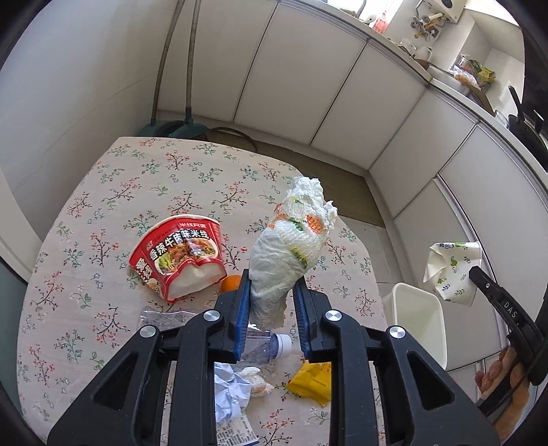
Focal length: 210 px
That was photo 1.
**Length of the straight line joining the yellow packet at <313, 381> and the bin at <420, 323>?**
Roughly 17.0 inches in a straight line.

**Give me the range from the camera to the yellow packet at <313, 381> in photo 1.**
Roughly 8.5 inches.

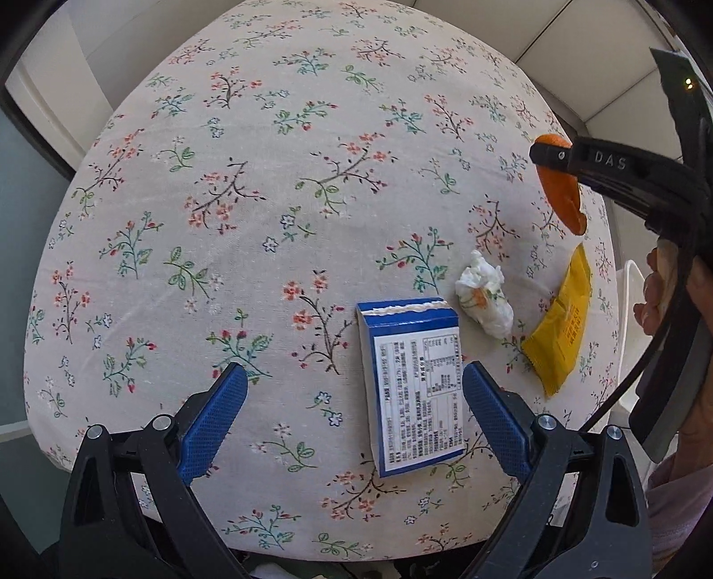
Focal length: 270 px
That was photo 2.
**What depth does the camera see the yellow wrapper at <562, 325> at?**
Maybe 7.1 inches.

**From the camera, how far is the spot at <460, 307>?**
I'd estimate 7.1 inches.

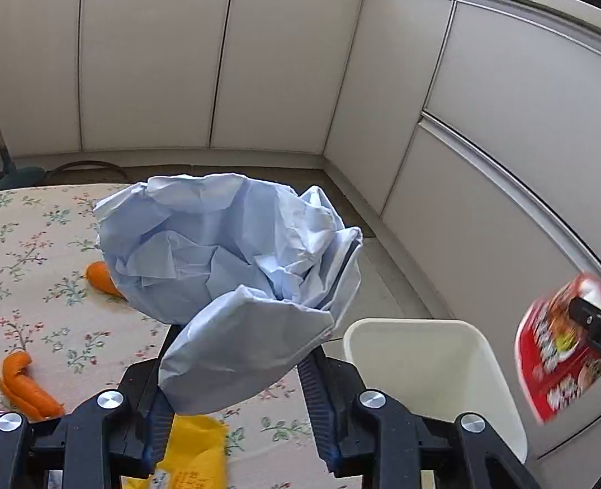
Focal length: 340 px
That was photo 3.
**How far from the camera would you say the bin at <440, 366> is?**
Close to 17.9 inches.

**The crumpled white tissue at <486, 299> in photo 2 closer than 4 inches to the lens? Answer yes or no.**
No

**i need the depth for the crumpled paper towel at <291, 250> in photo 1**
It's roughly 3.9 inches from the lens.

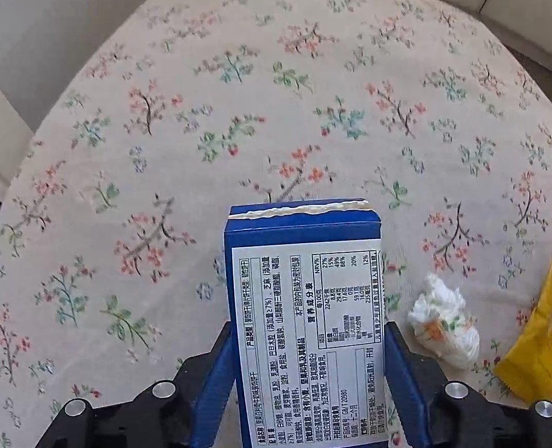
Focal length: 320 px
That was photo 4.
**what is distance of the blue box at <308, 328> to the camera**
Depth: 4.1 inches.

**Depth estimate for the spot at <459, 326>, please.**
5.2 inches.

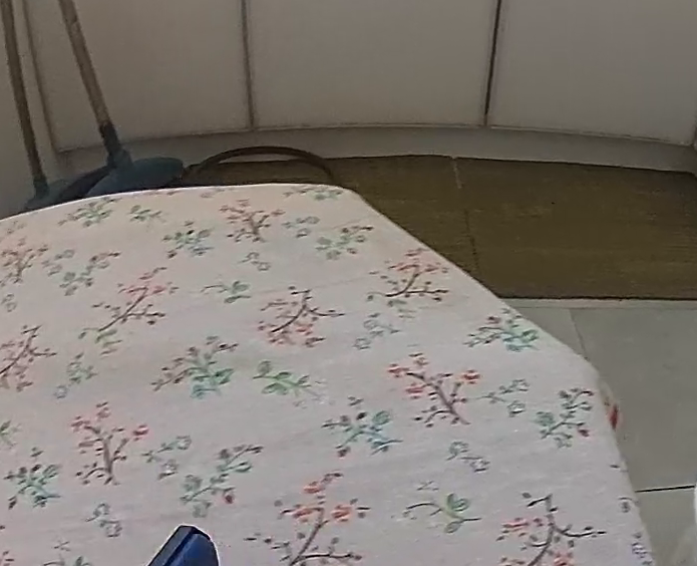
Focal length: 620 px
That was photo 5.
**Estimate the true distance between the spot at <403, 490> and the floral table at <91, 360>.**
It comes to 8.8 inches.

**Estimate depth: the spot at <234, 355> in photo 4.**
It's about 4.0 inches away.

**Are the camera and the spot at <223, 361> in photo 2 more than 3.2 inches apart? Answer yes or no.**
Yes

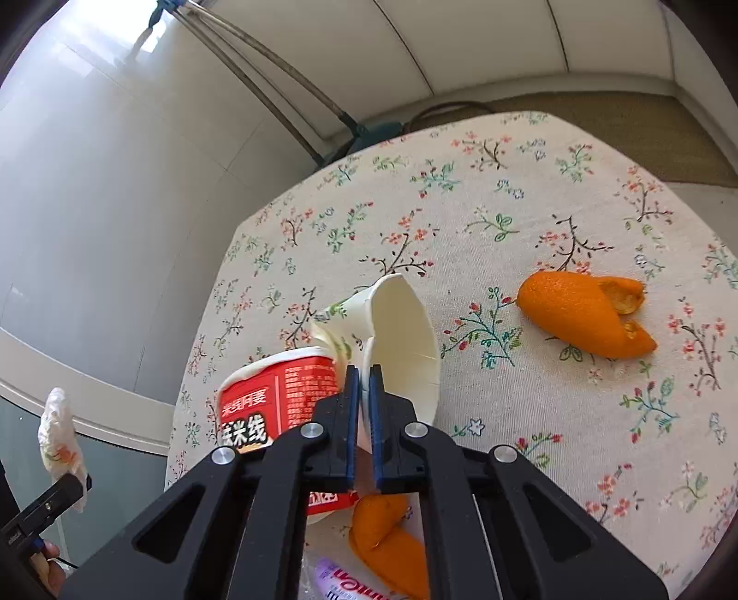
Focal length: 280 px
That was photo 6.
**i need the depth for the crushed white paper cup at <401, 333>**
5.6 inches or so.

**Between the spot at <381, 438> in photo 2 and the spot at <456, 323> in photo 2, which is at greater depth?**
The spot at <456, 323> in photo 2.

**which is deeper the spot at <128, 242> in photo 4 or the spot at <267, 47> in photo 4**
The spot at <267, 47> in photo 4 sits farther back.

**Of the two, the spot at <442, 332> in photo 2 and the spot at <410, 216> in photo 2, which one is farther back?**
It's the spot at <410, 216> in photo 2.

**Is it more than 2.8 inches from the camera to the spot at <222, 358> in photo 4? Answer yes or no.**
Yes

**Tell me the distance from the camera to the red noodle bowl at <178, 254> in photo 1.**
Maybe 9.1 inches.

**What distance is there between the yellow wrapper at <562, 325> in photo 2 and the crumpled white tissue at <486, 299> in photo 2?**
I'd say 3.8 inches.

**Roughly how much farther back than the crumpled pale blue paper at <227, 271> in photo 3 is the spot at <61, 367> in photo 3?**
5.8 inches.

